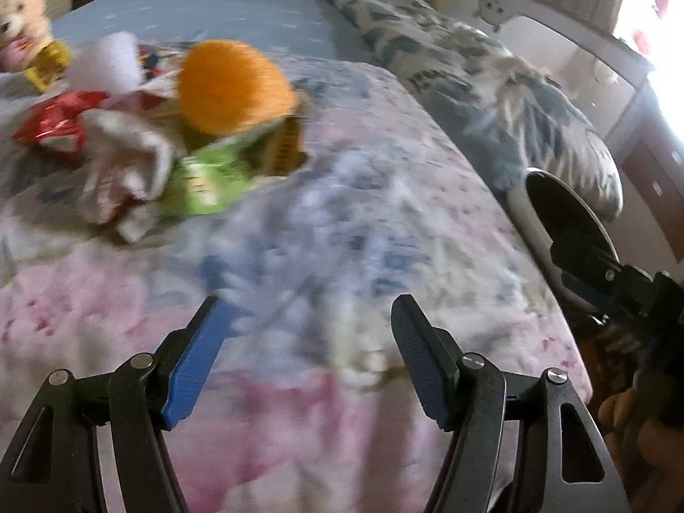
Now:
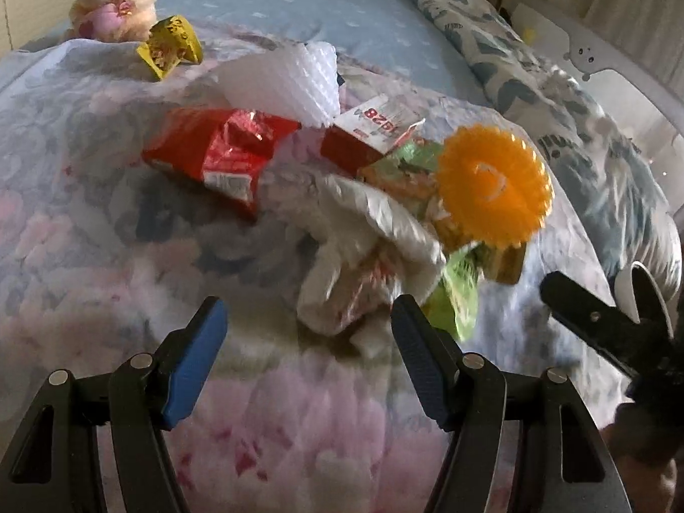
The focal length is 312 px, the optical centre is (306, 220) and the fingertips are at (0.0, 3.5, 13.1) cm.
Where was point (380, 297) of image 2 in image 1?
[122, 185]
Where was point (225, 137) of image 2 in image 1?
[57, 113]
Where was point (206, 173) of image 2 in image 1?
[44, 138]
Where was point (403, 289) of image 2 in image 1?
[144, 177]
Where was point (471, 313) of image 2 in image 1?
[227, 199]
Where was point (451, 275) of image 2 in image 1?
[206, 169]
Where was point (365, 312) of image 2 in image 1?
[120, 202]
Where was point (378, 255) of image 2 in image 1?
[120, 156]
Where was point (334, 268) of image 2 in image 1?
[93, 172]
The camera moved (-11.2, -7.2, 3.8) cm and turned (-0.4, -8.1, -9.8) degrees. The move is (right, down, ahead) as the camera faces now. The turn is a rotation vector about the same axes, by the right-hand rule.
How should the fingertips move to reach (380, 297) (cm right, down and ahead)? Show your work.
Match in image 1: (122, 185)
Lens distortion: too large to triangulate
Depth ≈ 13.2 cm
Right of the camera ≈ 3.3 cm
Down from the camera ≈ 3.4 cm
From the fingertips = (right, down, depth) − fingertips = (3.3, 3.4, 13.2) − (0.0, 3.5, 13.1) = (3.3, -0.1, 0.1) cm
If I closed now, would that point be between the fingertips? maybe
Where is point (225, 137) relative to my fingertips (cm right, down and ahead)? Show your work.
Match in image 1: (57, 113)
Lens distortion: too large to triangulate
Depth ≈ 16.9 cm
Right of the camera ≈ -4.6 cm
Down from the camera ≈ -4.8 cm
From the fingertips = (right, down, depth) − fingertips = (-4.6, -4.8, 16.9) − (0.0, 3.5, 13.1) = (-4.6, -8.3, 3.8) cm
If I closed now, would that point be between the fingertips? no
